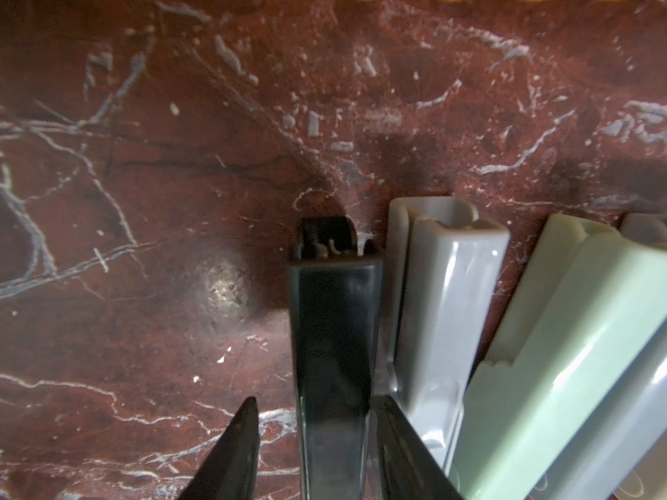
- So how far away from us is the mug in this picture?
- I can't spot any mug.
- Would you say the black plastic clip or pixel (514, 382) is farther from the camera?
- Looking at the black plastic clip and pixel (514, 382), the one further back is pixel (514, 382).
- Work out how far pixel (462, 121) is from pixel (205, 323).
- The segment joining pixel (462, 121) and pixel (205, 323) has a length of 0.121 metres.
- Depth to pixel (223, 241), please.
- Measured from the camera, pixel (223, 241) is 0.102 metres away.
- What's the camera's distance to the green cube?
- I can't find the green cube in this picture.
